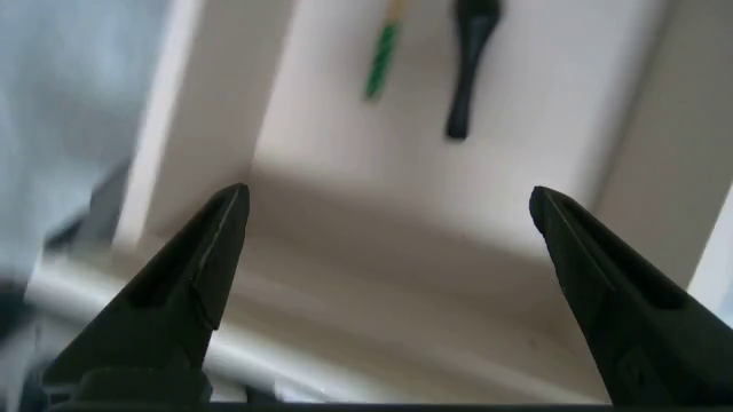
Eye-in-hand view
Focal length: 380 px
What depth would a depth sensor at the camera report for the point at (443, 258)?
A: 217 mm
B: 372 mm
B
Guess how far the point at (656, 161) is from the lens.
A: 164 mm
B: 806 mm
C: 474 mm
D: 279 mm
D
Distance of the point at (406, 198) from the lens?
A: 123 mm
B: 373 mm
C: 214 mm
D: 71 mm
B
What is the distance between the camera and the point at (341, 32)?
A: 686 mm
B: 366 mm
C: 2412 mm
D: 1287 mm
B
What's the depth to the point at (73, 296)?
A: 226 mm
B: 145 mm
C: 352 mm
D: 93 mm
A
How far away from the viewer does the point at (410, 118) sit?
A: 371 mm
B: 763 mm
A
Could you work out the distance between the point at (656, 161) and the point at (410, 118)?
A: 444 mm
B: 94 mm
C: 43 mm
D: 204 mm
D
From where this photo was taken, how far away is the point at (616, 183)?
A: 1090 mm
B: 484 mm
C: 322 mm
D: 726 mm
C
